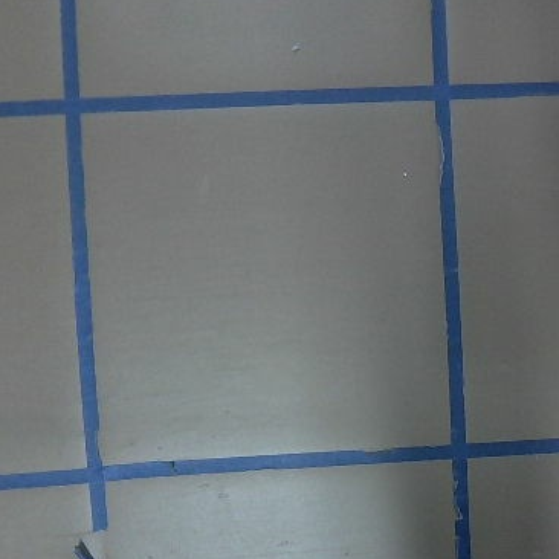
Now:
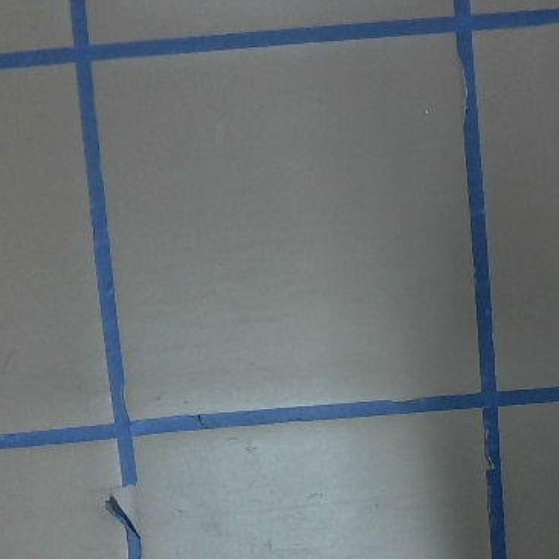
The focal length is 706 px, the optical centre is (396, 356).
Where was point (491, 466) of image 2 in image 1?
[459, 517]
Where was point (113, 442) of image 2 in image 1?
[85, 487]
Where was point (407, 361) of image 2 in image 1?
[380, 412]
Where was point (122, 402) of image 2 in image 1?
[96, 447]
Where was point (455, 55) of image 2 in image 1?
[434, 122]
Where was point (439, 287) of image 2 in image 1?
[413, 342]
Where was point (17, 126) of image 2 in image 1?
[3, 173]
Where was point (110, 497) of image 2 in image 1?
[80, 542]
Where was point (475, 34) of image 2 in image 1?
[452, 103]
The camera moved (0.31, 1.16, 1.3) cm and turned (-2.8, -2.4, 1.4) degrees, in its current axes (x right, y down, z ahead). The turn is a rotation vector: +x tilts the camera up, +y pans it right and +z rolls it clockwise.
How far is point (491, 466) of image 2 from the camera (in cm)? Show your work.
Same point in image 1: (459, 517)
Lens distortion: small
With the camera's turn undone = (459, 517) rotated by (2.8, 2.4, -1.4) degrees = (492, 480)
Disparity in y = 480 - 466 = 14 px
Pixels from centre = 480 - 356 = 124 px
Depth = (focal length * move down - pixels from centre * move ahead) / disparity = (706 * 1.16 - 124 * 1.3) / 14 = (818.96 - 161.2) / 14 = 657.76 / 14 = 47.0 cm
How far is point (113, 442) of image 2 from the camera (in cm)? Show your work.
Same point in image 1: (85, 487)
Lens distortion: small
With the camera's turn undone = (85, 487) rotated by (2.8, 2.4, -1.4) degrees = (125, 457)
Disparity in y = 457 - 442 = 15 px
Pixels from centre = 457 - 356 = 101 px
Depth = (focal length * move down - pixels from centre * move ahead) / disparity = (706 * 1.16 - 101 * 1.3) / 15 = (818.96 - 131.3) / 15 = 687.66 / 15 = 45.8 cm
